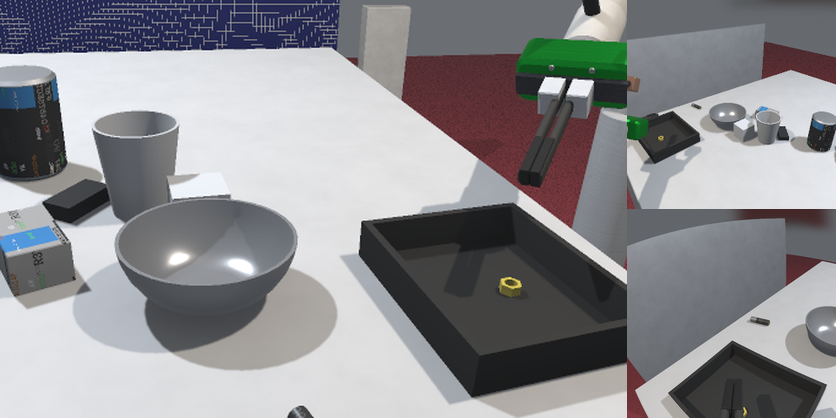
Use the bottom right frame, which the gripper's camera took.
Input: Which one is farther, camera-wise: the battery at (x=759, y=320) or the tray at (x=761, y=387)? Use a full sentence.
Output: In terms of distance to the camera, between the battery at (x=759, y=320) and the tray at (x=761, y=387) the larger belongs to the battery.
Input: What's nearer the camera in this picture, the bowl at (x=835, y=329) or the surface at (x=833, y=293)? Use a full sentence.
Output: Comparing the bowl at (x=835, y=329) with the surface at (x=833, y=293), the nearer to the camera is the bowl at (x=835, y=329).
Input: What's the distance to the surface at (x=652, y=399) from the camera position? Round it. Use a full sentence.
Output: The surface at (x=652, y=399) lies at roughly 10 in from the camera.
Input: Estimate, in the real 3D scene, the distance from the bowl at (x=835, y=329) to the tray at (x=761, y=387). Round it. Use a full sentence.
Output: Measured point to point, the bowl at (x=835, y=329) and the tray at (x=761, y=387) are 9 in apart.
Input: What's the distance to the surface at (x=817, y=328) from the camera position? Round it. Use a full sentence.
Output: The surface at (x=817, y=328) sits 13 in from the camera.
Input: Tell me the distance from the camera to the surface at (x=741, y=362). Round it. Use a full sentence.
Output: Along the camera's viewing axis, the surface at (x=741, y=362) is 12 in out.
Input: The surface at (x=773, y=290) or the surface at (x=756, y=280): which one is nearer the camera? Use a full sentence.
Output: Of the two, the surface at (x=773, y=290) and the surface at (x=756, y=280), the one nearest the camera is the surface at (x=756, y=280).
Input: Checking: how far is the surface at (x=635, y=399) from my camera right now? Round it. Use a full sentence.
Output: Relative to the camera, the surface at (x=635, y=399) sits at a depth of 47 in.
